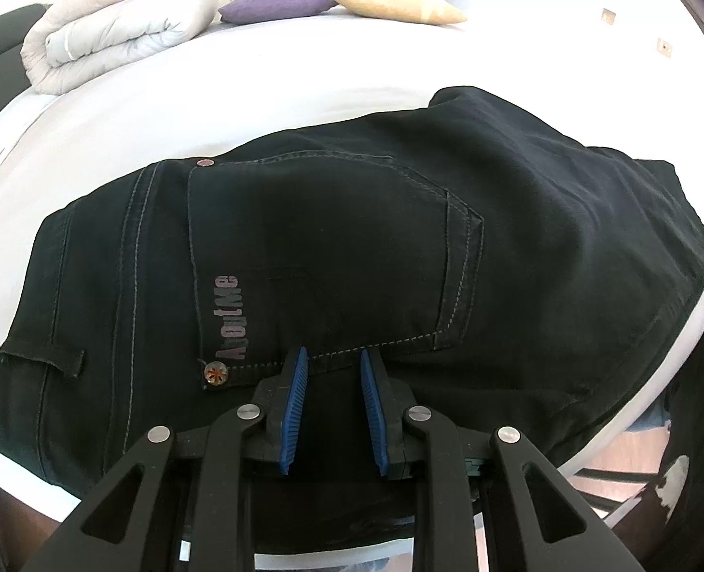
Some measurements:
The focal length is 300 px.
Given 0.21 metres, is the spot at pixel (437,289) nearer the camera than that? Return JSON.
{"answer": true}
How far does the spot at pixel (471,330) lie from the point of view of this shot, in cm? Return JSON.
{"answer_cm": 12.9}
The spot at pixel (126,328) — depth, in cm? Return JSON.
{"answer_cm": 11.3}
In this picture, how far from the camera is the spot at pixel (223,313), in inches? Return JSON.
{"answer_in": 4.8}
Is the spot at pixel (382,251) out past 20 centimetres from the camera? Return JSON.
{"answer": false}
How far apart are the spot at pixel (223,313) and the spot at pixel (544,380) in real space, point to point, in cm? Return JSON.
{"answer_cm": 15.6}
